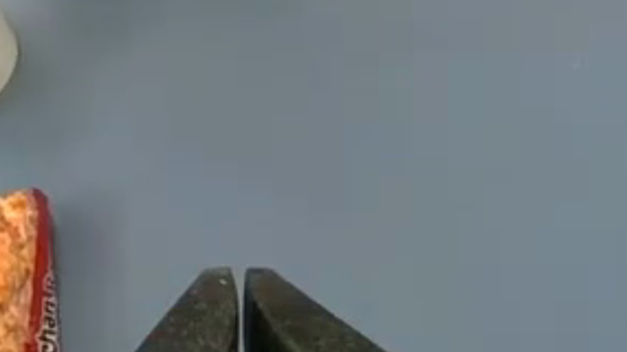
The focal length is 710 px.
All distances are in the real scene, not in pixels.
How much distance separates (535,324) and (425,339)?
38 millimetres

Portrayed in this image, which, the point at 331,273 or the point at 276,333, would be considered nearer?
the point at 276,333

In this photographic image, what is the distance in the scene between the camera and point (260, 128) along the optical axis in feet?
1.116

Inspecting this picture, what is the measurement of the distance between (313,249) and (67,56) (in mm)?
192

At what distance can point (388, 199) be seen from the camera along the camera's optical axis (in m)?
0.311

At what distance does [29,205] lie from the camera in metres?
0.308

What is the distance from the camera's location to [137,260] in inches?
12.39

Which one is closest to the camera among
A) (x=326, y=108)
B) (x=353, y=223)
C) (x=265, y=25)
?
(x=353, y=223)

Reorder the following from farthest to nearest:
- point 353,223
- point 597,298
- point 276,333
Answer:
1. point 353,223
2. point 597,298
3. point 276,333

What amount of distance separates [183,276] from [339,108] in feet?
0.346

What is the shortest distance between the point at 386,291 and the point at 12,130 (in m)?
0.218

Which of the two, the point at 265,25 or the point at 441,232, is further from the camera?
the point at 265,25

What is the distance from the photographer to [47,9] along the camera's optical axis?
414 mm

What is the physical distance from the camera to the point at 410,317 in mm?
283

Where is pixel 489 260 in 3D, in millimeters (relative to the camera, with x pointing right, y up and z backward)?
(65, -32, -290)

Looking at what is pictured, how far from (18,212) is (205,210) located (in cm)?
8.5

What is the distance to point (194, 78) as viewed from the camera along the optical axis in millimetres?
364

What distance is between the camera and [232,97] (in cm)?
35.3

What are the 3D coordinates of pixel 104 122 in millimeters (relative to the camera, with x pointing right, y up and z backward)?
(-109, 28, -360)

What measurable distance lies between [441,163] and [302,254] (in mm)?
70

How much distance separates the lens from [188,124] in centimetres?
35.0

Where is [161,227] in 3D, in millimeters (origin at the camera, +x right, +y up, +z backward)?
(-70, -24, -322)

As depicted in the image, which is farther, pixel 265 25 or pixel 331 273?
pixel 265 25
